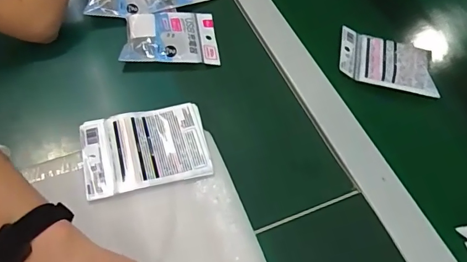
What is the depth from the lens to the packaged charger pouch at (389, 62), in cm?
60.2
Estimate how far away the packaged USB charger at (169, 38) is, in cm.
60.7
